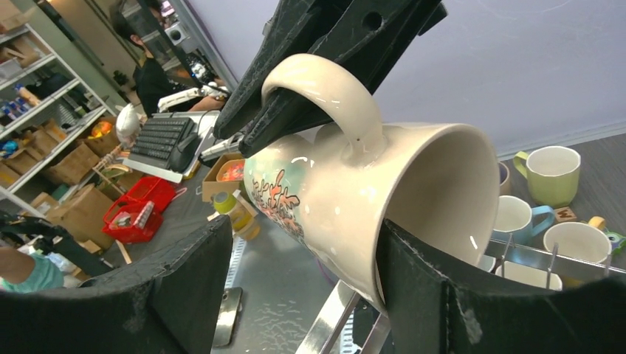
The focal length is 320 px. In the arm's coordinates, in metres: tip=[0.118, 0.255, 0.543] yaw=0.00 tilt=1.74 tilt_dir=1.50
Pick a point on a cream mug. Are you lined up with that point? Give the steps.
Cream mug: at (355, 172)
Going straight down, the gripper lands at: (304, 222)
Error right in the image ≈ 0.031 m
Error up in the image ≈ -0.001 m
Image right, in the arm's axes = (cos(yaw), sin(yaw)) = (cos(0.00), sin(0.00)) = (1.000, 0.000)
Image up, in the arm's axes = (-sin(yaw), cos(yaw)) = (0.000, 1.000)
Move = error right × image right + error up × image up = 0.031 × (1.000, 0.000) + (-0.001) × (0.000, 1.000) = (0.031, -0.001) m
Target = tip + move = (0.118, 0.255) + (0.031, -0.001) = (0.149, 0.254) m
Length of the move = √(0.031² + (-0.001)²) = 0.031 m
Lined up (within 0.02 m)? 0.031 ≥ 0.02, so no
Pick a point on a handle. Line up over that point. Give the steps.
Handle: at (305, 74)
Going straight down, the gripper lands at: (304, 222)
Error right in the image ≈ 0.027 m
Error up in the image ≈ 0.011 m
Image right, in the arm's axes = (cos(yaw), sin(yaw)) = (cos(0.00), sin(0.00)) = (1.000, 0.000)
Image up, in the arm's axes = (-sin(yaw), cos(yaw)) = (0.000, 1.000)
Move = error right × image right + error up × image up = 0.027 × (1.000, 0.000) + 0.011 × (0.000, 1.000) = (0.027, 0.011) m
Target = tip + move = (0.118, 0.255) + (0.027, 0.011) = (0.145, 0.266) m
Length of the move = √(0.027² + 0.011²) = 0.029 m
Lined up to begin with (within 0.02 m)? 0.029 ≥ 0.02, so no
